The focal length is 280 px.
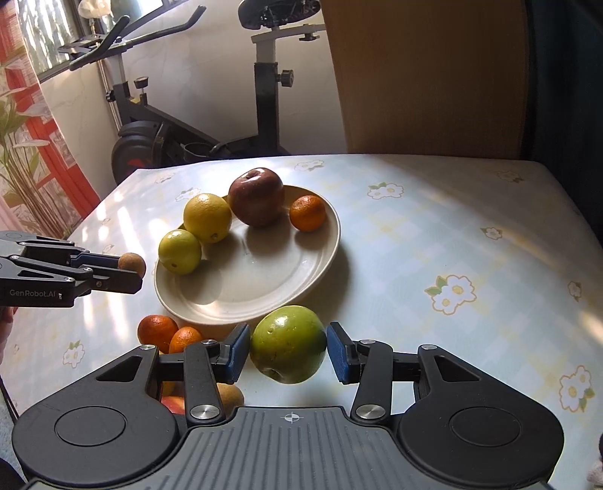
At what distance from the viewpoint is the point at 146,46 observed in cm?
87.3

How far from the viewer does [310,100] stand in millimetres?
984

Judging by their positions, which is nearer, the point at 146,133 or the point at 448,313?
the point at 448,313

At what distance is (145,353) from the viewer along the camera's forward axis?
8.2 centimetres

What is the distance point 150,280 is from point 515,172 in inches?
21.26

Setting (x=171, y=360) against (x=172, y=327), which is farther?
(x=172, y=327)

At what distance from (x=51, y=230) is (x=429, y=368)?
39.85 inches

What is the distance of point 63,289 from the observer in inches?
5.60

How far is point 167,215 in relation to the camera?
1.348 ft

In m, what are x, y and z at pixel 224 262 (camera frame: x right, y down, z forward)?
(-0.070, 0.002, 0.300)

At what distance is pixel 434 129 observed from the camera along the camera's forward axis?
1.240ft

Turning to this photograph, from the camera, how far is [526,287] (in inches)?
7.57

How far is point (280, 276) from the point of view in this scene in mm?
269

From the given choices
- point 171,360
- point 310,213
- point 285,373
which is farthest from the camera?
point 310,213

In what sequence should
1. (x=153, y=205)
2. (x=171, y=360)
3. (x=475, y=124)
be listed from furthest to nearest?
(x=153, y=205)
(x=475, y=124)
(x=171, y=360)

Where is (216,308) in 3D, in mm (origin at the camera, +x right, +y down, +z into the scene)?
(-69, 45, 258)

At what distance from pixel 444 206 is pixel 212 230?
10.50 inches

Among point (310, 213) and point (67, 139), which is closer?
point (310, 213)

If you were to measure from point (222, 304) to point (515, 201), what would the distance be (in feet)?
1.223

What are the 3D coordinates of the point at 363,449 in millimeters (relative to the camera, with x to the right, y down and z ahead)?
(14, 36, 44)

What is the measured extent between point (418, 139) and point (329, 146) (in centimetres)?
77.2

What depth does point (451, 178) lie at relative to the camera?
326 mm

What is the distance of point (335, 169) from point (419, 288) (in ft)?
0.777
